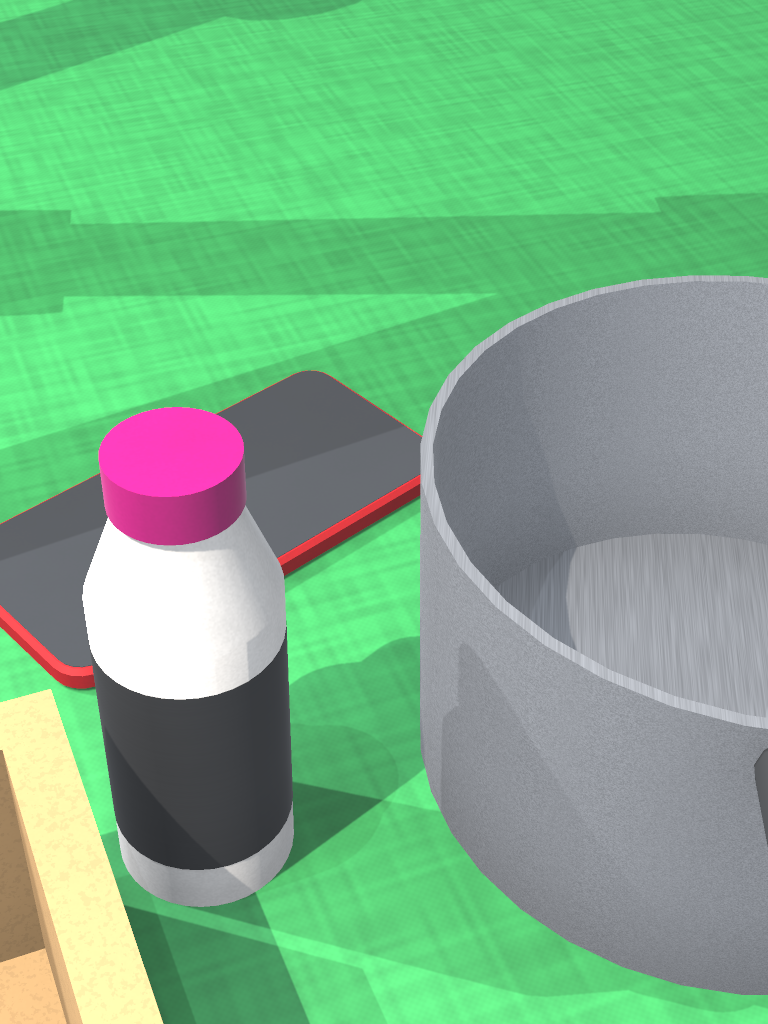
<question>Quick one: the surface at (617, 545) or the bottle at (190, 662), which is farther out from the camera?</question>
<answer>The surface at (617, 545).</answer>
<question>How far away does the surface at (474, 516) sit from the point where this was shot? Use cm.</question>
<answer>44.6 centimetres.</answer>
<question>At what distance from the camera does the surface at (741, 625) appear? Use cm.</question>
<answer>46.7 centimetres.</answer>
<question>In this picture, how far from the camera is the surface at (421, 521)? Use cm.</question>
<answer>38.0 centimetres.</answer>
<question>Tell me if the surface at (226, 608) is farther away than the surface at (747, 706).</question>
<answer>No.</answer>
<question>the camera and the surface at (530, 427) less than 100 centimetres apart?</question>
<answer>Yes.</answer>
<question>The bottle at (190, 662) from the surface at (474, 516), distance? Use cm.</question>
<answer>13.1 centimetres.</answer>
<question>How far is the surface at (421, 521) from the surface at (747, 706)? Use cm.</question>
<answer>12.3 centimetres.</answer>
